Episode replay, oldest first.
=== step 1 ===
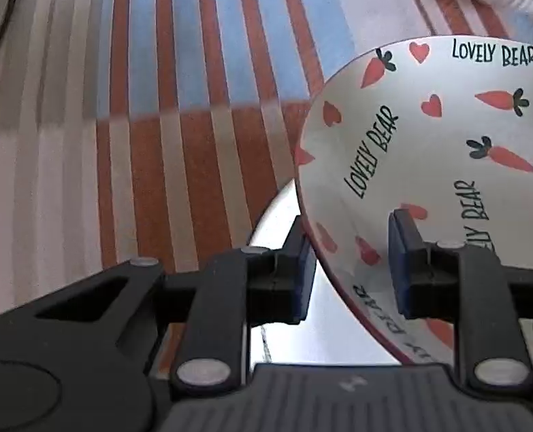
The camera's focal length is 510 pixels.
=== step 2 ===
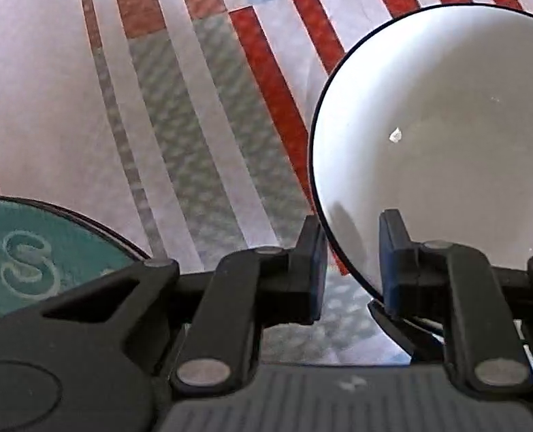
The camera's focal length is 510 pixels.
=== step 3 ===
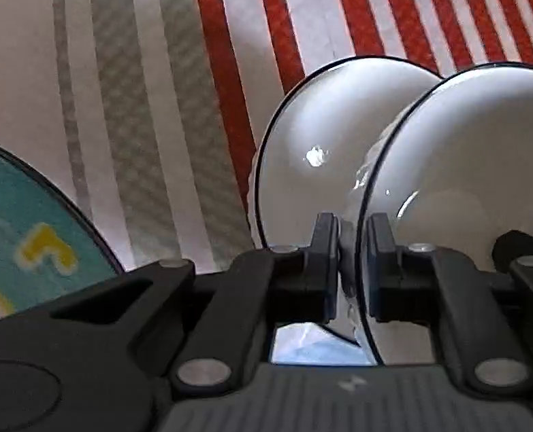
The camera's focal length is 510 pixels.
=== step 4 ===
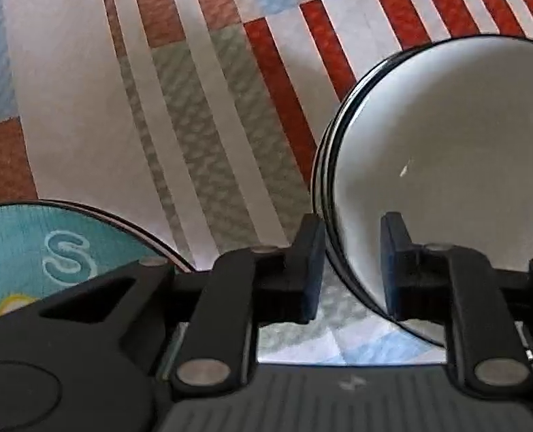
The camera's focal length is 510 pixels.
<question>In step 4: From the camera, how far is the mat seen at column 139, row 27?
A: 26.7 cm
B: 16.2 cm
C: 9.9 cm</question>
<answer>A</answer>
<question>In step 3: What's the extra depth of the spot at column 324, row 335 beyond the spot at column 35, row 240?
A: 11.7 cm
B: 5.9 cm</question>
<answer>B</answer>
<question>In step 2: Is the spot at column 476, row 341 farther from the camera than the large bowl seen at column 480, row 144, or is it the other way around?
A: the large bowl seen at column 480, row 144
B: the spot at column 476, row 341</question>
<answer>A</answer>
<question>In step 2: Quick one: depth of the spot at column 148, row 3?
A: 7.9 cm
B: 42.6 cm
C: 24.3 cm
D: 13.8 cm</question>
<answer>C</answer>
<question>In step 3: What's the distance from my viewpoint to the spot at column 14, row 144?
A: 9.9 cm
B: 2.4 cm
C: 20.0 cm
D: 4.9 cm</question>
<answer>C</answer>
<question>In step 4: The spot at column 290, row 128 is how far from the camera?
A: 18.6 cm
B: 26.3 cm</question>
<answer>B</answer>
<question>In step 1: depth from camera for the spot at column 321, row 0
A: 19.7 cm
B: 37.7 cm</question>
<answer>B</answer>
